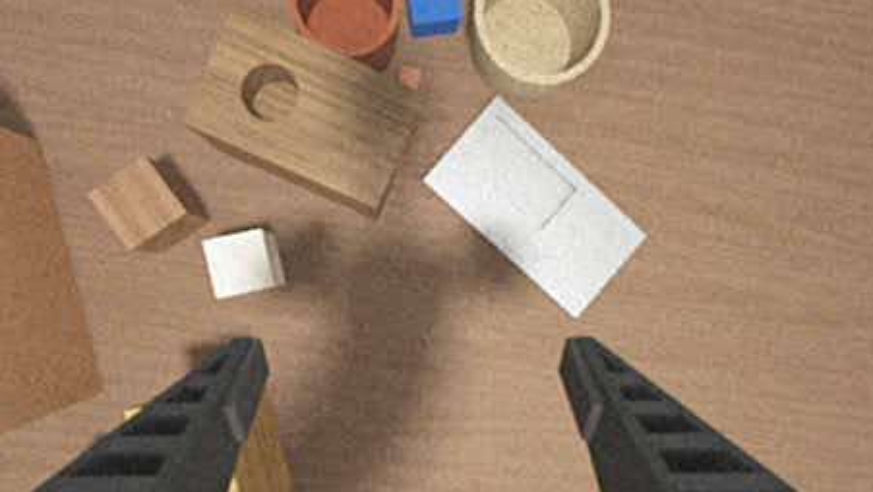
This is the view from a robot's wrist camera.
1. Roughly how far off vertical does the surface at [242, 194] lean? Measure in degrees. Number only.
90
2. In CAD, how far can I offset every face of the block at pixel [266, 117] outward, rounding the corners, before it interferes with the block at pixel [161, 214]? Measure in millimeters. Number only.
31
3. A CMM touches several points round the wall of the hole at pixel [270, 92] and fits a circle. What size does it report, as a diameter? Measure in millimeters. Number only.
31
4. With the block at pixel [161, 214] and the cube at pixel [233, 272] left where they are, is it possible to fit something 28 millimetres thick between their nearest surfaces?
no
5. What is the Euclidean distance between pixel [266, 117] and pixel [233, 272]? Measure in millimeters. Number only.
93
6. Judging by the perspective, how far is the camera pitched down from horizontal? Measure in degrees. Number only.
82
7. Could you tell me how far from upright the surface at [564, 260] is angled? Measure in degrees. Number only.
90
